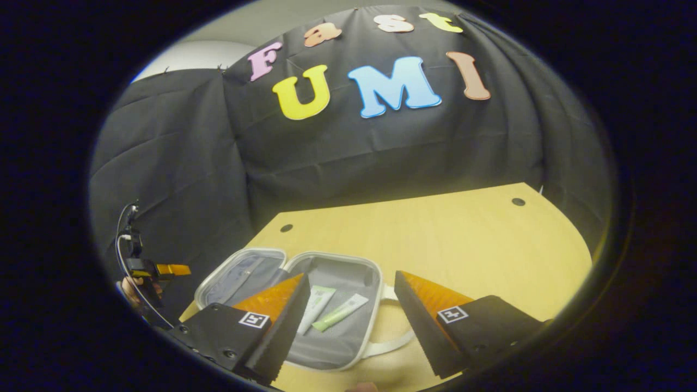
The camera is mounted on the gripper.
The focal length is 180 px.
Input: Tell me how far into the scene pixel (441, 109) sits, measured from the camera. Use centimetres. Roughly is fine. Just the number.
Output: 55
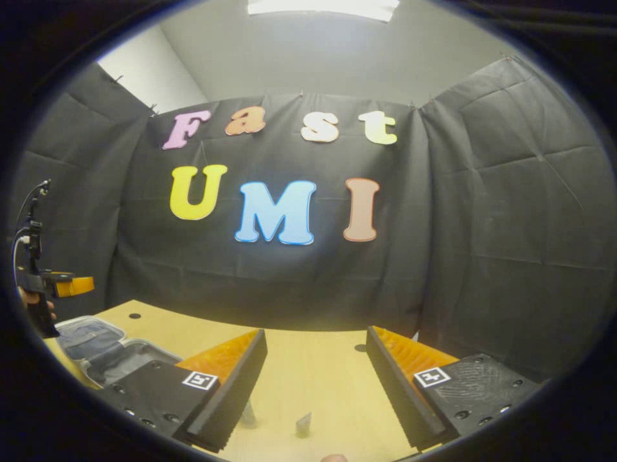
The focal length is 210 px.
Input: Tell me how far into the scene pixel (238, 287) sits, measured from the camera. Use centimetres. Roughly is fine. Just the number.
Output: 83
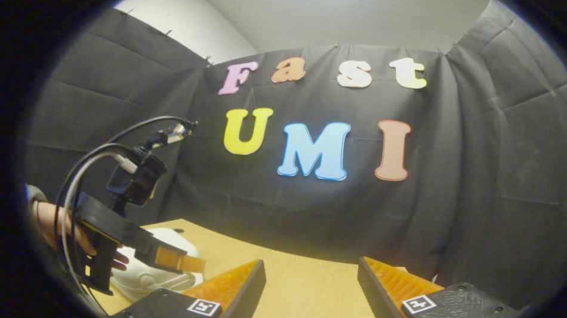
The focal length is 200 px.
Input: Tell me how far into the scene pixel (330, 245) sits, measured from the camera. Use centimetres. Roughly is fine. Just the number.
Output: 76
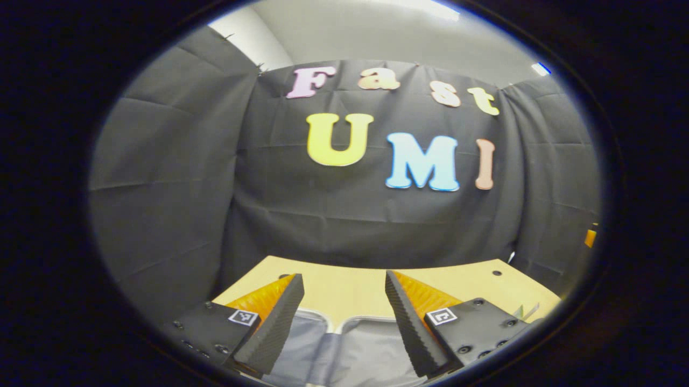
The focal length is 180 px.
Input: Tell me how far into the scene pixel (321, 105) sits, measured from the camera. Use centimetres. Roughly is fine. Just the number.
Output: 85
